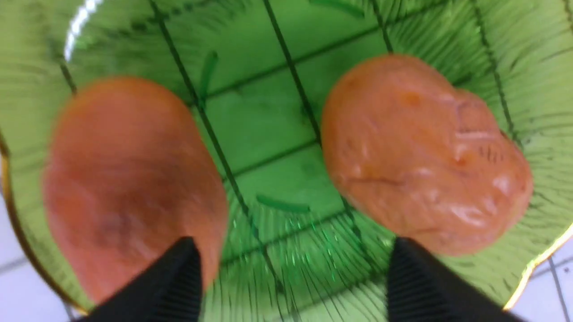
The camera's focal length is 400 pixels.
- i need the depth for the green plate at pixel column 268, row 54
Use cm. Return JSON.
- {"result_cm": 18.0}
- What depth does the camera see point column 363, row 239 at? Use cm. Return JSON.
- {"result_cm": 20.0}
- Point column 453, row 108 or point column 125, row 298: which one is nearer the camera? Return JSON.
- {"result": "point column 125, row 298"}
